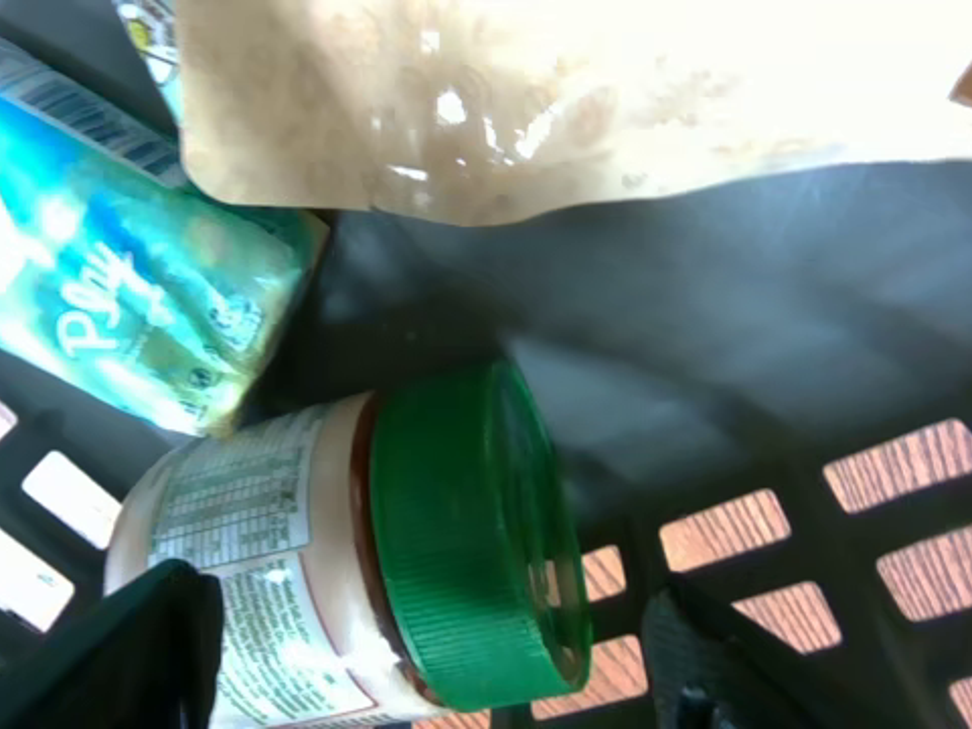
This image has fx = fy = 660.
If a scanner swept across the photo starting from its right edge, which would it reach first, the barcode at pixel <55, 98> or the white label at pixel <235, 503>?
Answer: the white label
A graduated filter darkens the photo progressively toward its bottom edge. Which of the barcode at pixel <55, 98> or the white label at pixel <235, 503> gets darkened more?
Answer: the white label
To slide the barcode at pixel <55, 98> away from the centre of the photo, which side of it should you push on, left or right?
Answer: right
